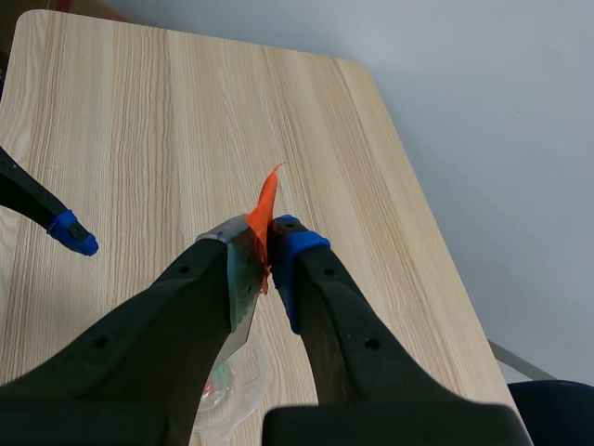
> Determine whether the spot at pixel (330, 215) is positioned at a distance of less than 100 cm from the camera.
yes
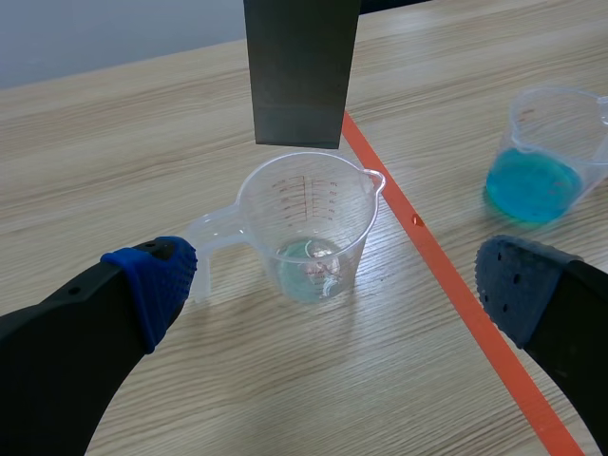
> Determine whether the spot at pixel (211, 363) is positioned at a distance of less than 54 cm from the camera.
yes
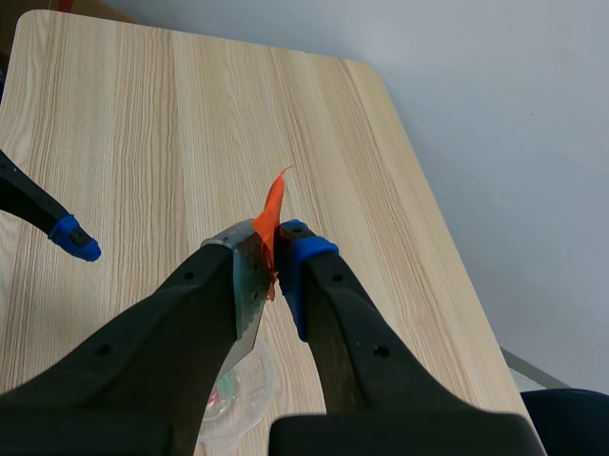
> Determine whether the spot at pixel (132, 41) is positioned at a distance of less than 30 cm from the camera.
no
